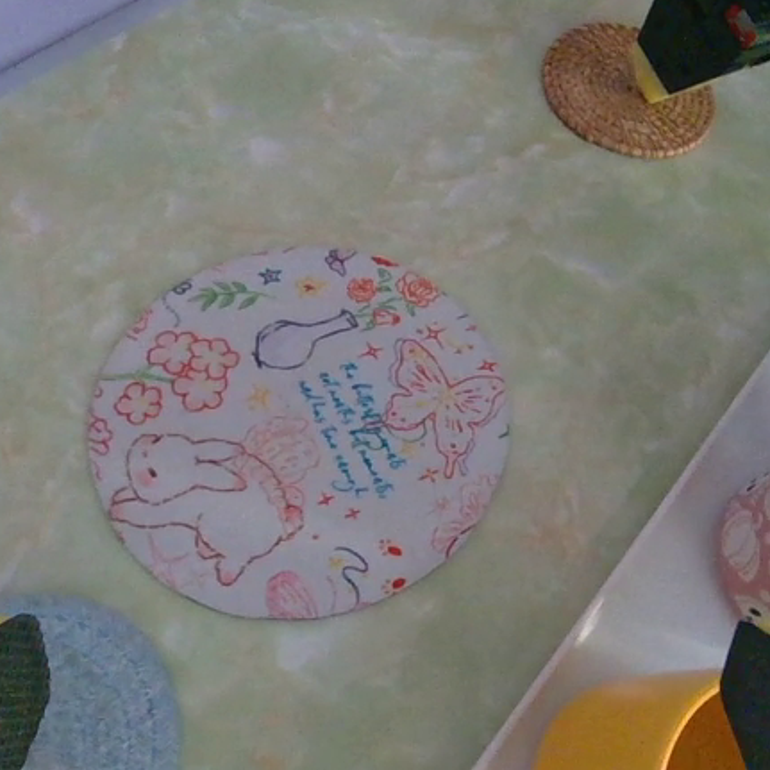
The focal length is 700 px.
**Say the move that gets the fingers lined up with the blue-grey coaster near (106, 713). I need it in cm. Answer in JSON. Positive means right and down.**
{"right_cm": -9.8, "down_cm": 14.9}

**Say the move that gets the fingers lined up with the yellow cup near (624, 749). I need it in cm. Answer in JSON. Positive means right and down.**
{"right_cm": 6.7, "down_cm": 10.6}

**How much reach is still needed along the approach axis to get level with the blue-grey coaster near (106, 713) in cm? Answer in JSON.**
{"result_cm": 9.0}

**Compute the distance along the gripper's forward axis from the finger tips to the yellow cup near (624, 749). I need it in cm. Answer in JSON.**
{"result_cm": 5.1}

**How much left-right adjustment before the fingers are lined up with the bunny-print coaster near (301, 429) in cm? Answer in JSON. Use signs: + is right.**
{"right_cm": -3.6}

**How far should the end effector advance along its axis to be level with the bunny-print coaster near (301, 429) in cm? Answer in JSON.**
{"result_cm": 18.8}

